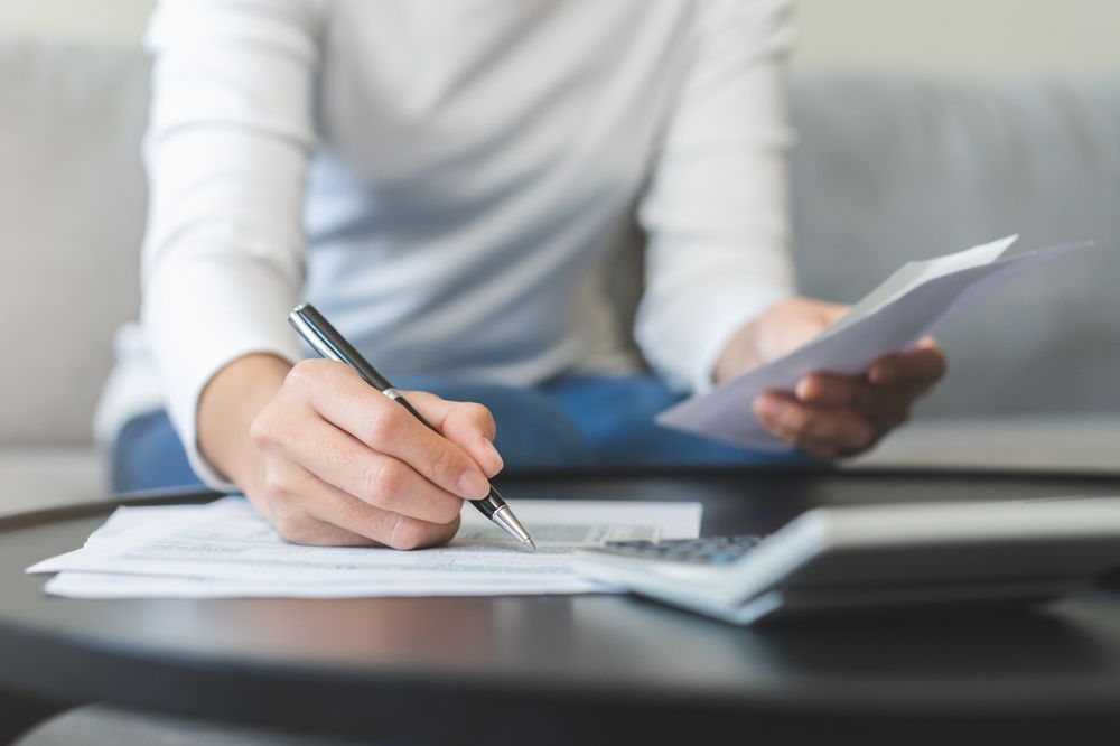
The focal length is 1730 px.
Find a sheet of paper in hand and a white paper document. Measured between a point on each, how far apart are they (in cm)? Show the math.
Sheet of paper in hand: at (861, 336), depth: about 79.7 cm
White paper document: at (297, 569), depth: about 62.0 cm
Gap across the image: about 24.9 cm
Depth gap = 79.7 - 62.0 = 17.7 cm
Distance = sqrt(gap across the image^2 + depth gap^2) = sqrt(24.9^2 + 17.7^2) = 30.5 cm
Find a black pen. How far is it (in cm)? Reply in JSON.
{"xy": [382, 384], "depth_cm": 69.4}
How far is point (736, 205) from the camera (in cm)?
121.5
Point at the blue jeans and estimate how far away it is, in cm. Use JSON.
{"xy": [521, 430], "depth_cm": 91.9}
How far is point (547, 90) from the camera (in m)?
1.176
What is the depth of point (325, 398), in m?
0.658
